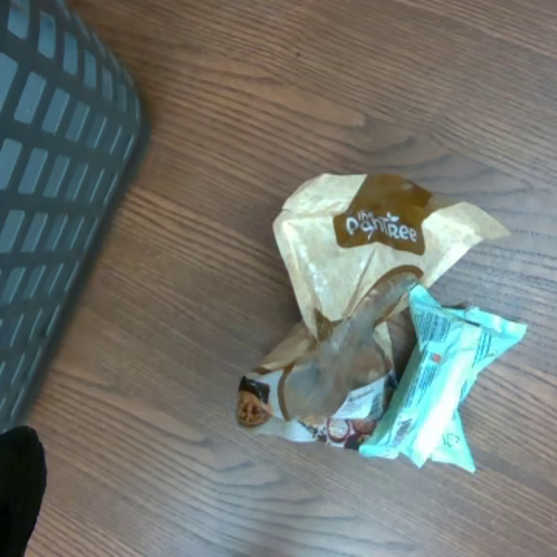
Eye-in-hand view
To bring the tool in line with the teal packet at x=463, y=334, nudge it right.
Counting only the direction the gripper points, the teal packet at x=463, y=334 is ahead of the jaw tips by 21 cm.
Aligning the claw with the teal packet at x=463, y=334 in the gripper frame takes 11 cm to the right and 11 cm down.
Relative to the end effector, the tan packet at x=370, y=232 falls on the right.
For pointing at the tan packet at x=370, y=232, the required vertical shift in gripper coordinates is down.
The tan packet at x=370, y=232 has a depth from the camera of 31 cm.
